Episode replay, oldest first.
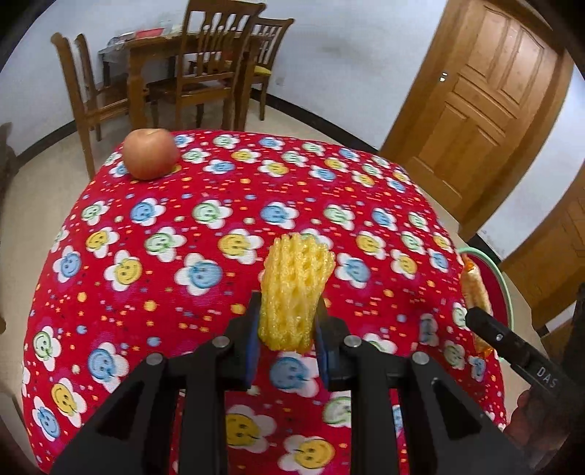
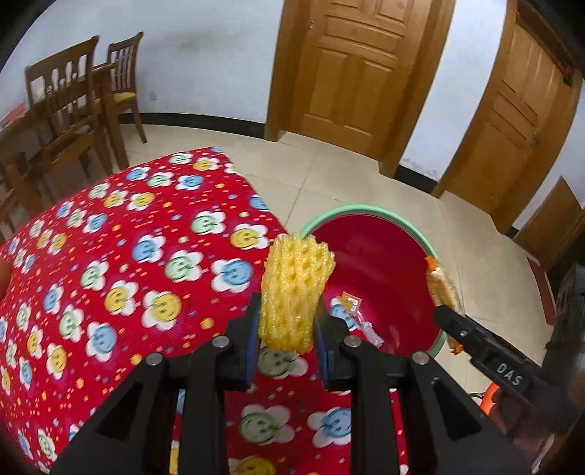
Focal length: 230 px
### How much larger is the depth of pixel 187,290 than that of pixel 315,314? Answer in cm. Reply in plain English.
Around 8.4 cm deeper.

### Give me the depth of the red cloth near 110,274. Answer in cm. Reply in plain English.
It's roughly 17.3 cm from the lens.

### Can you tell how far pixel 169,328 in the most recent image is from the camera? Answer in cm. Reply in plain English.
Depth: 15.6 cm.

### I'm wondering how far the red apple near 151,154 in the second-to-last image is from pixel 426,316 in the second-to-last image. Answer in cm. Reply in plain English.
About 35.3 cm apart.

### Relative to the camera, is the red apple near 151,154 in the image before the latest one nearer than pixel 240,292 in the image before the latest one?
No.

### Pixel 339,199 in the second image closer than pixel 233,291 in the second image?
No.

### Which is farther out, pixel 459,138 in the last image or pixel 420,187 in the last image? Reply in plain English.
The more distant is pixel 420,187 in the last image.

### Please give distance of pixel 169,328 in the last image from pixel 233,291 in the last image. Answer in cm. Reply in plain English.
Best guess: 6.6 cm.

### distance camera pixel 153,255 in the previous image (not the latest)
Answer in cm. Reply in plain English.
It's about 17.4 cm away.

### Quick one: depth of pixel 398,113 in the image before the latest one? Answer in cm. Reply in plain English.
Its depth is about 126.1 cm.

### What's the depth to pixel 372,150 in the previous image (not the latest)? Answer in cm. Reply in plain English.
It's about 155.6 cm away.

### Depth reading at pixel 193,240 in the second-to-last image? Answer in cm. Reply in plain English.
Its depth is about 19.6 cm.

